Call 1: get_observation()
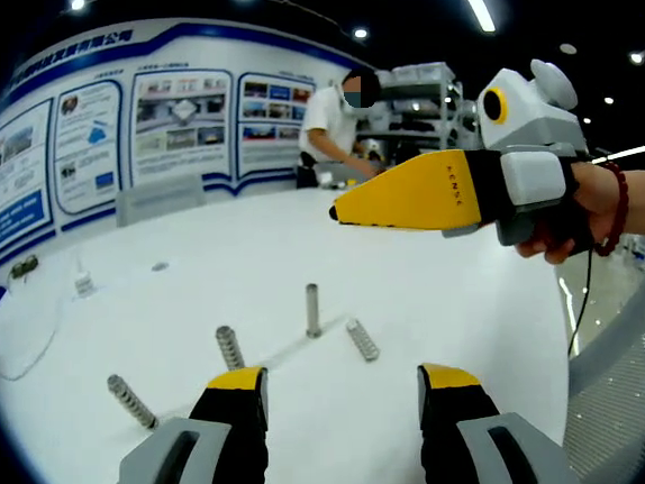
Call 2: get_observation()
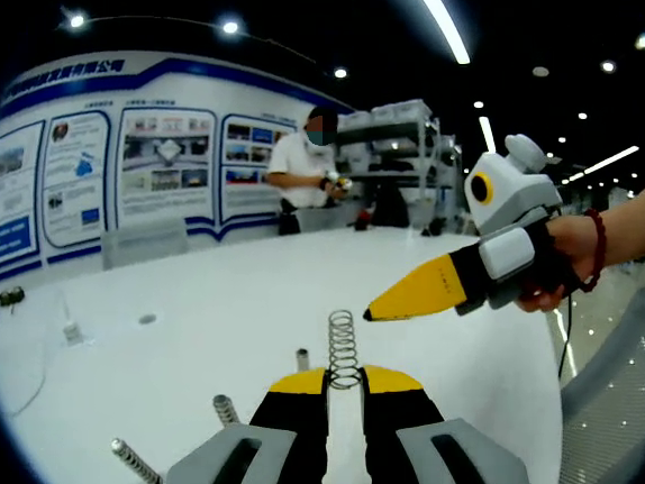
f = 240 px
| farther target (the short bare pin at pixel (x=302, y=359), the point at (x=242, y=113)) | The point at (x=242, y=113) |
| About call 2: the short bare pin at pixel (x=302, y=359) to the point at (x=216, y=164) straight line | 226.0cm |
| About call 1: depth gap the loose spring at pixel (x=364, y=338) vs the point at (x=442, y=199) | 12.2cm |
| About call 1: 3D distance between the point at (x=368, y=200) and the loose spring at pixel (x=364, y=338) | 15.9cm |
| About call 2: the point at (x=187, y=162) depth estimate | 181.8cm |
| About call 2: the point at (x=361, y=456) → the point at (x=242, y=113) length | 264.3cm |
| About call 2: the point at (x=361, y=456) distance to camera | 13.3cm |
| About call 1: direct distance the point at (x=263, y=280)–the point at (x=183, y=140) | 198.1cm |
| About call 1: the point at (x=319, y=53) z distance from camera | 226.7cm |
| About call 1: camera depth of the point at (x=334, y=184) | 129.1cm |
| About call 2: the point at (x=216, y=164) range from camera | 204.0cm |
